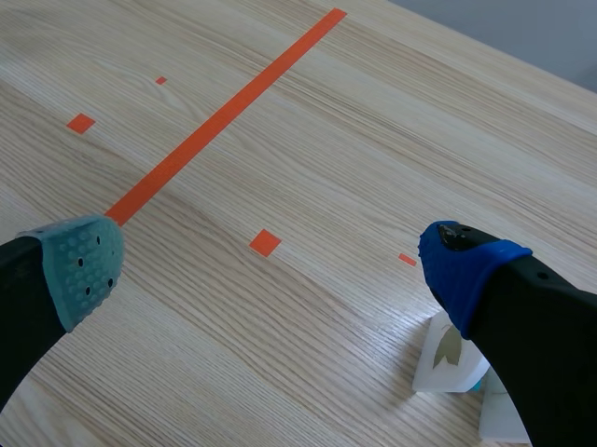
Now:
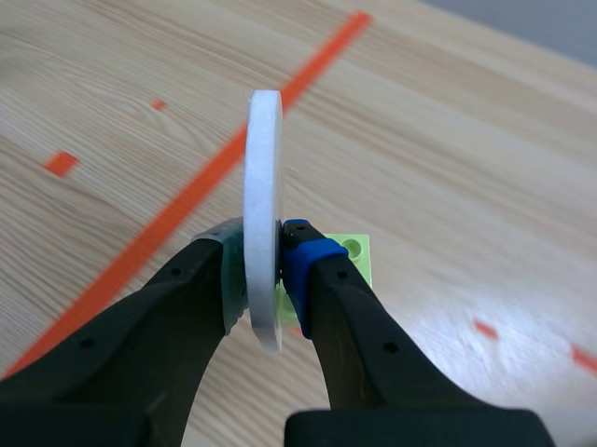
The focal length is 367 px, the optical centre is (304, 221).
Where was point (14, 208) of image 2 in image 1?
[44, 156]
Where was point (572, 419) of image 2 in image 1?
hidden
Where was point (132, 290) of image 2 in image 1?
[137, 220]
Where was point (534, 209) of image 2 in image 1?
[462, 175]
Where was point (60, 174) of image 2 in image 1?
[80, 132]
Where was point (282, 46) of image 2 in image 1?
[266, 35]
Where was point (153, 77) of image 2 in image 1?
[156, 58]
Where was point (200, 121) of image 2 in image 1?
[194, 95]
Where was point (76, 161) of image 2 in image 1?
[92, 122]
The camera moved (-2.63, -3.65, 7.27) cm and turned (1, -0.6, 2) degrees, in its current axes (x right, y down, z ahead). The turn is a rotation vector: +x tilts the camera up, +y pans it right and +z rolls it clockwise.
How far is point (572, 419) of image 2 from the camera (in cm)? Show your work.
Same point in image 1: hidden, so can't triangulate
Estimated depth ≈ 22.7 cm
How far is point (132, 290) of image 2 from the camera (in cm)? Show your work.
Same point in image 1: (137, 220)
Lens distortion: small
Corrected for the turn = (137, 220) rotated by (-1, 0.6, -2) degrees = (142, 232)
Shift in y = 232 − 290 = -58 px
Pixels from centre = 232 − 221 = 11 px
Depth = (focal length × move down − pixels from centre × move ahead) ÷ shift = (367 × (-3.65) − 11 × 7.27) ÷ (-58) = (-1339.55 − 79.97) ÷ (-58) = -1419.52 ÷ (-58) = 24.5 cm
